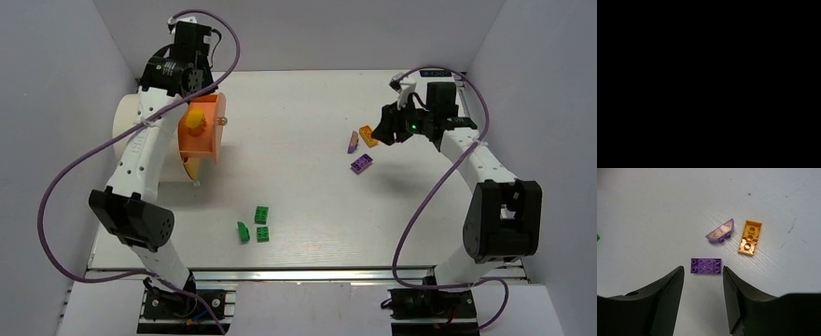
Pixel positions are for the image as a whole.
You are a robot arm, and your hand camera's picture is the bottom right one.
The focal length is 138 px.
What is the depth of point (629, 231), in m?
0.345
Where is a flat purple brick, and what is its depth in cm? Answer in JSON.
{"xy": [706, 265], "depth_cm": 27.9}
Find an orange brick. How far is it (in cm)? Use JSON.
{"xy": [749, 237], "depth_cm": 27.4}
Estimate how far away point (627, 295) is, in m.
0.071
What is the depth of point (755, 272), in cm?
27.4
